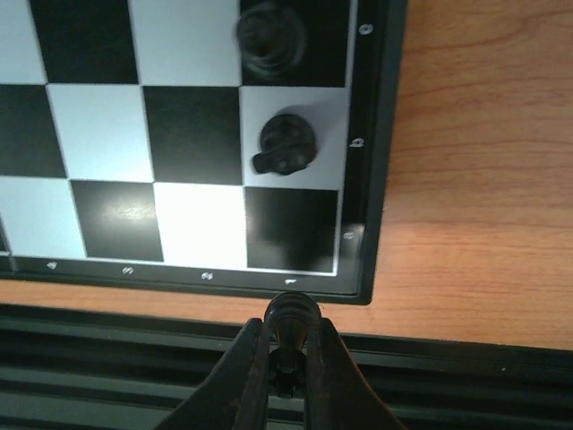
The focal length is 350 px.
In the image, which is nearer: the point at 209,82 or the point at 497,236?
the point at 209,82

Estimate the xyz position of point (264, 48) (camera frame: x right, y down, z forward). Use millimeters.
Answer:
(-5, -35, 73)

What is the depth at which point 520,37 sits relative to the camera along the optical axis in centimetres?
10.9

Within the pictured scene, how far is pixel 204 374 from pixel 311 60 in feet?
0.498

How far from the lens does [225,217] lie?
0.403ft

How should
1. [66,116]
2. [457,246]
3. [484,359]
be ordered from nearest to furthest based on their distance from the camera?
[66,116] < [457,246] < [484,359]

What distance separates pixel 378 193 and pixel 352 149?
0.017 metres

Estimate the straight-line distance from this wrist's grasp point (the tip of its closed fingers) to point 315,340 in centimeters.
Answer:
2.2

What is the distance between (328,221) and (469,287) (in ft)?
0.231

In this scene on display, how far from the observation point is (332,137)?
10.9cm

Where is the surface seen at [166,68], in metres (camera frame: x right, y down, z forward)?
(-0.037, -0.044, 0.106)

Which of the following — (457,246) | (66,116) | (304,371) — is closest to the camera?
(304,371)

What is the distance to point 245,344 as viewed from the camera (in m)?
0.072

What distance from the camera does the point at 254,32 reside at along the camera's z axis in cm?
7.1

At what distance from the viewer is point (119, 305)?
0.529 ft

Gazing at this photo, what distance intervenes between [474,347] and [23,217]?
19.4 cm

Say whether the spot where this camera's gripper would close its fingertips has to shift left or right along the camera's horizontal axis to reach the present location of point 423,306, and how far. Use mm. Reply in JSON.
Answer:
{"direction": "right", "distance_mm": 57}

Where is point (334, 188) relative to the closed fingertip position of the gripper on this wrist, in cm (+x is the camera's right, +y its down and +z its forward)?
(1.4, -4.2, 2.0)

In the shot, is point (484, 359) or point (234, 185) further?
point (484, 359)

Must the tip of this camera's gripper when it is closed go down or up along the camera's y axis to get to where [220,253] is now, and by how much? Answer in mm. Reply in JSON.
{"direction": "up", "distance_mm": 19}

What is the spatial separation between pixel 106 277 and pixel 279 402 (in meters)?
0.105

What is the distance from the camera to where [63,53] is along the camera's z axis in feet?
0.351

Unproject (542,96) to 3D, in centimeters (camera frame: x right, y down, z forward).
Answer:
(8.4, -3.9, 11.4)

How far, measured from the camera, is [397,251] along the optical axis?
14.0cm

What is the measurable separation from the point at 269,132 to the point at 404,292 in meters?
0.090

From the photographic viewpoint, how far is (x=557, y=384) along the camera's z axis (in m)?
0.159
